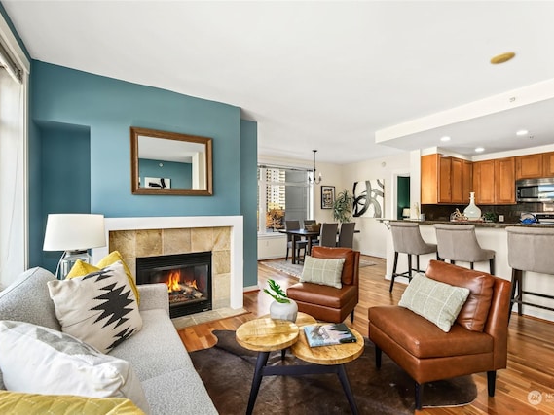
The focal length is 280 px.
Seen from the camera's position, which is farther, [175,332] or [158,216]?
[158,216]

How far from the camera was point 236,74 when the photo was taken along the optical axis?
272 cm

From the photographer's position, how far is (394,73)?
8.59 feet

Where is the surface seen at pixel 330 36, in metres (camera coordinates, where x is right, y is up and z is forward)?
(0.41, 1.29, 2.09)

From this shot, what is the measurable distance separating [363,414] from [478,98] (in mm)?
3461

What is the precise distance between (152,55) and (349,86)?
6.26ft

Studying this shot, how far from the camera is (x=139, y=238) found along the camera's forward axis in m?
3.03

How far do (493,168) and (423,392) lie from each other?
5.38 metres

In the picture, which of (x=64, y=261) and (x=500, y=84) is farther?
(x=500, y=84)

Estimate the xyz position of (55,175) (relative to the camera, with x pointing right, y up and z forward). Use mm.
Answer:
(-2301, 337, 3018)

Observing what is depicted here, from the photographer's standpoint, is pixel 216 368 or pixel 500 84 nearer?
pixel 216 368

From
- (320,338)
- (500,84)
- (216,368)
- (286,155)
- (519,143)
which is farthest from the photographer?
(286,155)

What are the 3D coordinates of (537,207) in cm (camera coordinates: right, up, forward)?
(501, 0, 514)

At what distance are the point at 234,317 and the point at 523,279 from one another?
3393 mm

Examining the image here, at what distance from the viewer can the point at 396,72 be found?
2.60 m

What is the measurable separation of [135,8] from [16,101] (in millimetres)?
1348

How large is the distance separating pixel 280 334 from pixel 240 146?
2.52m

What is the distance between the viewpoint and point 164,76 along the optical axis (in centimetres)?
281

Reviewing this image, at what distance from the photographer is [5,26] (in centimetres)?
192

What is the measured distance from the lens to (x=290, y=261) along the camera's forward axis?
6371 mm

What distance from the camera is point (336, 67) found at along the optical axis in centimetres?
254

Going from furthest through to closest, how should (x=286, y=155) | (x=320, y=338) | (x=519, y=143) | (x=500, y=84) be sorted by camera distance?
(x=286, y=155)
(x=519, y=143)
(x=500, y=84)
(x=320, y=338)

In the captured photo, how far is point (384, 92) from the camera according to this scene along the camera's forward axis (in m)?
3.07
